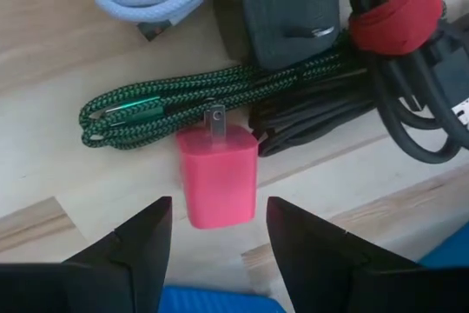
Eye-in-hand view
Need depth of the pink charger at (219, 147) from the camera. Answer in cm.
11.8 cm.

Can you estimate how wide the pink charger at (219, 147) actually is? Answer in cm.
3.1 cm.

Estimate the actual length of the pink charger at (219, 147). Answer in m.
0.054 m.

